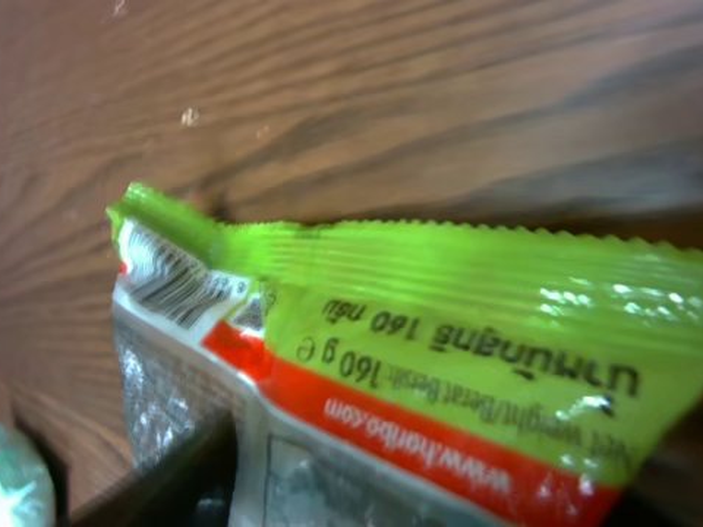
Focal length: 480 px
Which sits further from the lens, the surface at [369, 262] or the surface at [236, 128]?
the surface at [236, 128]

If I'm looking through this camera, how far away is the surface at [450, 97]?
roughly 0.096 metres

Depth of the surface at [132, 131] minus depth of the surface at [457, 147]?
roughly 0.074 metres

At what distance from the camera does the surface at [400, 423] appear?
roughly 0.072 metres

Find out if the surface at [485, 240] is farther than 0.056 metres from the camera
yep

Please compute the straight-line distance between the surface at [400, 423] and the surface at [132, 131].
roughly 0.149 metres

Say how far the surface at [485, 240] is from the surface at [450, 97].
roughly 0.031 metres

